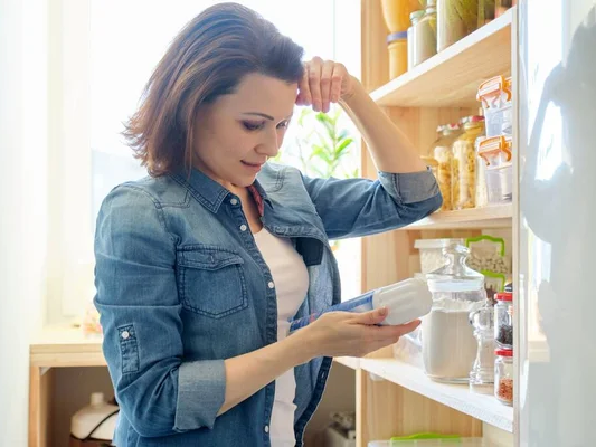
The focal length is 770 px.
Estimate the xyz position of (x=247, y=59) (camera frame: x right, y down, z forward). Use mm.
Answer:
(-70, -229, 1075)

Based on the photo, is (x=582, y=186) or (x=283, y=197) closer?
(x=582, y=186)

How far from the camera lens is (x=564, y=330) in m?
0.72

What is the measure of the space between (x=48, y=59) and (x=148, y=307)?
66.4 inches

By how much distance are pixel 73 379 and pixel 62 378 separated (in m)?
0.03

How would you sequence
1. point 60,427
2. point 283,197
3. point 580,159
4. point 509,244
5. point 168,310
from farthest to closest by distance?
point 60,427 → point 509,244 → point 283,197 → point 168,310 → point 580,159

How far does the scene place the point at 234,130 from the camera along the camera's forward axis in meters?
1.09

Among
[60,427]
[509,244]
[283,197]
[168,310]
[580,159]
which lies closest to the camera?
[580,159]

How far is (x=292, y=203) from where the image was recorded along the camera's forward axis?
4.14ft

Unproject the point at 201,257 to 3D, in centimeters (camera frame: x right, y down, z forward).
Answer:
(-13, 5, 106)

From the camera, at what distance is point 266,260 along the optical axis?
1.16 meters

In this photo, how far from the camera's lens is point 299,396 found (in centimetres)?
120

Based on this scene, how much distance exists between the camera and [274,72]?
110cm

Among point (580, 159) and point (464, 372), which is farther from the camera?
point (464, 372)

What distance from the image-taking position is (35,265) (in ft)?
7.01

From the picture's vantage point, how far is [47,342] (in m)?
1.95

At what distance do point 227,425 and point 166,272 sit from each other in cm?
24

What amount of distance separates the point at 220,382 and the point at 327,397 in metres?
1.52

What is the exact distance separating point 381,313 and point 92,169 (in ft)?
5.52

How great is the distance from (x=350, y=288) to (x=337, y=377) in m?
0.55

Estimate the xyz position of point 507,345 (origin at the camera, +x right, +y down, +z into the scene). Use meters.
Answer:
(0.33, 0.19, 1.21)

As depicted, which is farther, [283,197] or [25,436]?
[25,436]

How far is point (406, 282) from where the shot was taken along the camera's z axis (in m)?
1.04
